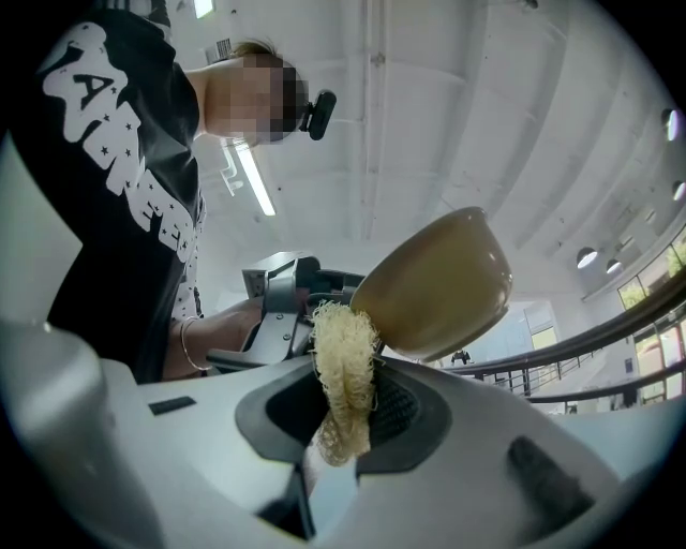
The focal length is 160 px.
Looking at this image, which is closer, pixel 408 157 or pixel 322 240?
pixel 408 157

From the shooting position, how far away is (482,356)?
4.155 meters

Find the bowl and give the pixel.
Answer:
[435,284]

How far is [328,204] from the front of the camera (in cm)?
266.0

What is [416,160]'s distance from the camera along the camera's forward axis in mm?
2046

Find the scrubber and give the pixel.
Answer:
(344,369)

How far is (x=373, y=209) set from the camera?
2630mm

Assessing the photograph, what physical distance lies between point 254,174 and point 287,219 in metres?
1.250

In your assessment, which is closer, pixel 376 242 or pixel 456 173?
pixel 456 173

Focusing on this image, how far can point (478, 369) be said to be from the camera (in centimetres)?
78.9

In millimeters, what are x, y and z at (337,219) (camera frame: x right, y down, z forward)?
(-159, -1060, 2945)

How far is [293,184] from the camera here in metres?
2.321

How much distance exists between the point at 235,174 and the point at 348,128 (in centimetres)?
152.8

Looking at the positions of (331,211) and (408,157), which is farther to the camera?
(331,211)

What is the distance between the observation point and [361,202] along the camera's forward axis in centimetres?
250.4

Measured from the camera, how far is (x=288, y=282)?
5.29 inches

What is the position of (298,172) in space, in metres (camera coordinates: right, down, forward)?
(-0.707, -1.561, 2.153)

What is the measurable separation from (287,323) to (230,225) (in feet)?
11.709

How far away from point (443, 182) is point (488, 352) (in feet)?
18.265
